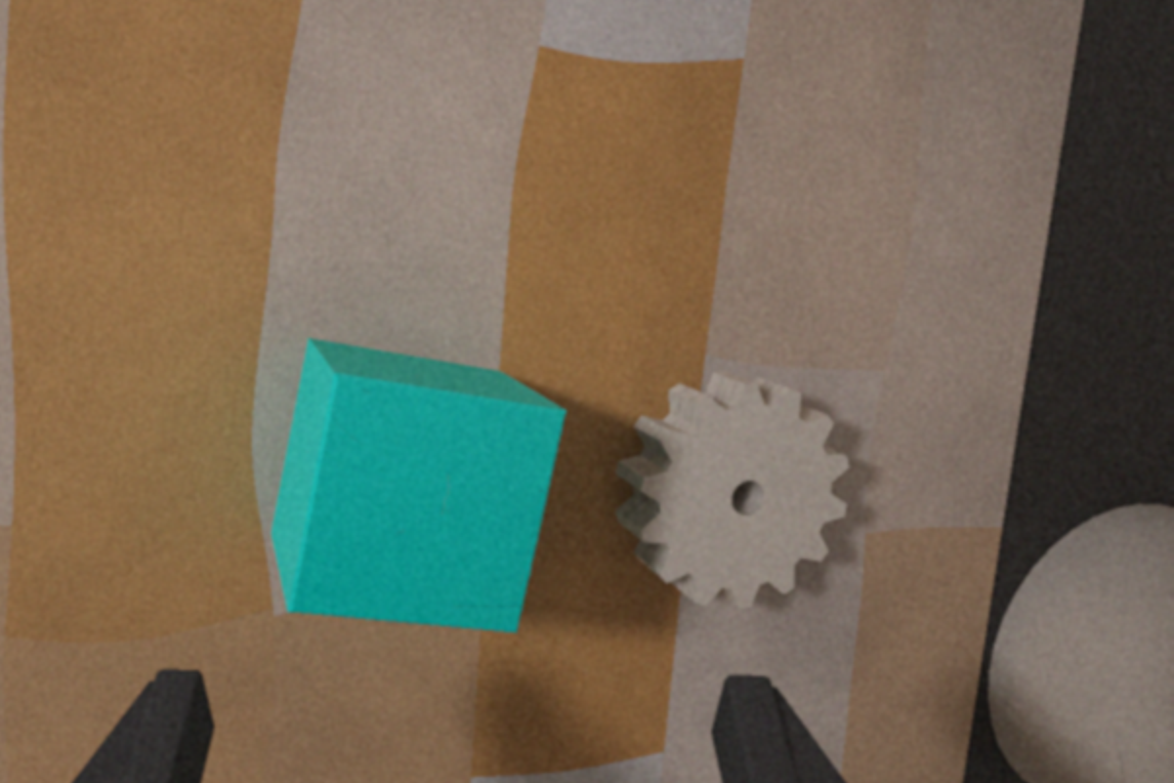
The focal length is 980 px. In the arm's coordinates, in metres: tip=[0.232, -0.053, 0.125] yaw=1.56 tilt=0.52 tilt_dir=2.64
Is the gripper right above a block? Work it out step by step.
Block: at (413, 489)
Where the gripper would land: (384, 547)
Offset right in the image ≈ -0.002 m
Offset up in the image ≈ 0.022 m
Image right, in the arm's axes = (cos(yaw), sin(yaw)) = (cos(1.56), sin(1.56)) = (0.011, 1.000)
Image up, in the arm's axes = (-sin(yaw), cos(yaw)) = (-1.000, 0.011)
Move = offset right × image right + offset up × image up = -0.002 × (0.011, 1.000) + 0.022 × (-1.000, 0.011) = (-0.022, -0.002) m
New position = tip + move = (0.232, -0.053) + (-0.022, -0.002) = (0.210, -0.055) m
Distance to move = √((-0.022)² + (-0.002)²) = 0.022 m
Lined up (within 0.02 m)? 0.022 ≥ 0.02, so no
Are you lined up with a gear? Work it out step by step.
Gear: at (706, 475)
Where the gripper would land: (384, 547)
Offset right in the image ≈ 0.056 m
Offset up in the image ≈ 0.013 m
Image right, in the arm's axes = (cos(yaw), sin(yaw)) = (cos(1.56), sin(1.56)) = (0.011, 1.000)
Image up, in the arm's axes = (-sin(yaw), cos(yaw)) = (-1.000, 0.011)
Move = offset right × image right + offset up × image up = 0.056 × (0.011, 1.000) + 0.013 × (-1.000, 0.011) = (-0.012, 0.056) m
New position = tip + move = (0.232, -0.053) + (-0.012, 0.056) = (0.220, 0.003) m
Distance to move = √((-0.012)² + 0.056²) = 0.057 m
Lined up (within 0.02 m)? 0.057 ≥ 0.02, so no
